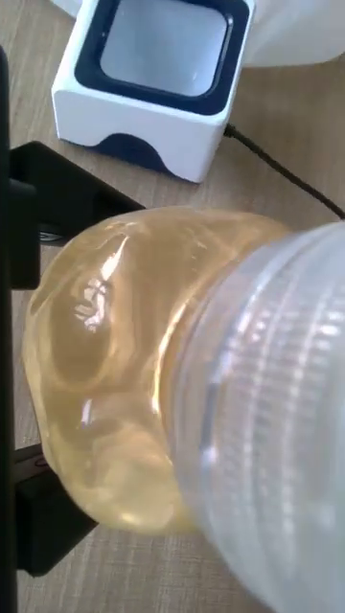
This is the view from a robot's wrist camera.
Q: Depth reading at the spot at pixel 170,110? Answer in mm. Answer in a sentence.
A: Relative to the camera, the spot at pixel 170,110 sits at a depth of 162 mm.
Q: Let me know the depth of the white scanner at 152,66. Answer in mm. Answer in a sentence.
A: The z-distance from the camera to the white scanner at 152,66 is 172 mm.
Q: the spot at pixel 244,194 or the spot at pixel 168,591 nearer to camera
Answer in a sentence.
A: Looking at the spot at pixel 244,194 and the spot at pixel 168,591, what sits nearer the lens is the spot at pixel 168,591.
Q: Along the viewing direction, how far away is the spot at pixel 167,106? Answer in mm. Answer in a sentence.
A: By my estimate, the spot at pixel 167,106 is 162 mm from the camera.
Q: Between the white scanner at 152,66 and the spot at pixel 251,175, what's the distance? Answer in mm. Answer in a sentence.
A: The estimated distance from the spot at pixel 251,175 to the white scanner at 152,66 is 109 mm.
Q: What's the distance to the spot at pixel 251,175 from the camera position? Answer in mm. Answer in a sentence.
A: The depth of the spot at pixel 251,175 is 247 mm.
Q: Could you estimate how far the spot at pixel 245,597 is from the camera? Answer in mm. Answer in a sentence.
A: The camera is separated from the spot at pixel 245,597 by 198 mm.
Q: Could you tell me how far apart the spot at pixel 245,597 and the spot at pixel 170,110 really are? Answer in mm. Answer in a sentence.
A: The distance separating the spot at pixel 245,597 and the spot at pixel 170,110 is roughly 294 mm.
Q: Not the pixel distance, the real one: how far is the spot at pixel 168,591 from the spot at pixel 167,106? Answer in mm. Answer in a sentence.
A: The segment joining the spot at pixel 168,591 and the spot at pixel 167,106 has a length of 281 mm.
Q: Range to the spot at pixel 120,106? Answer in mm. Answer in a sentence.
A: The distance between the lens and the spot at pixel 120,106 is 163 mm.
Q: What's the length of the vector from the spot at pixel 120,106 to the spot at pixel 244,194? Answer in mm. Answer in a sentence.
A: Measured point to point, the spot at pixel 120,106 and the spot at pixel 244,194 are 117 mm apart.
